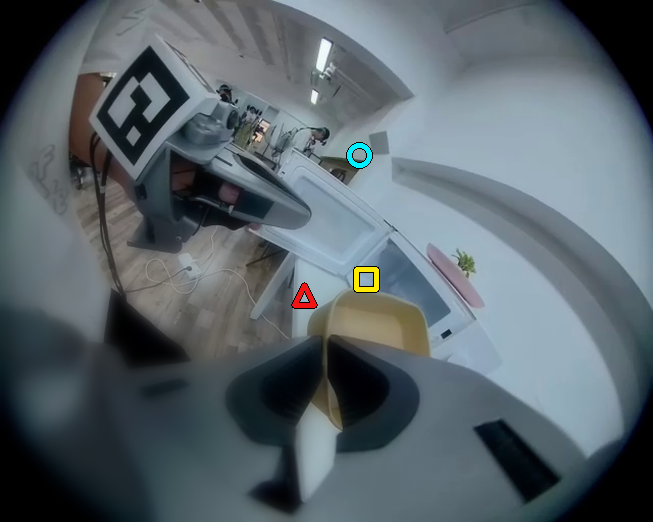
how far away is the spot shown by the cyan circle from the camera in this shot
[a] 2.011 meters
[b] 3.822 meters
a
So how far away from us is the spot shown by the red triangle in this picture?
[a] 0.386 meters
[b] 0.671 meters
a
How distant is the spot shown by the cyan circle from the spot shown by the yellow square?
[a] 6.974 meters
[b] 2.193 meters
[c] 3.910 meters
b
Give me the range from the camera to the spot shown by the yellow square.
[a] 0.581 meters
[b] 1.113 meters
a
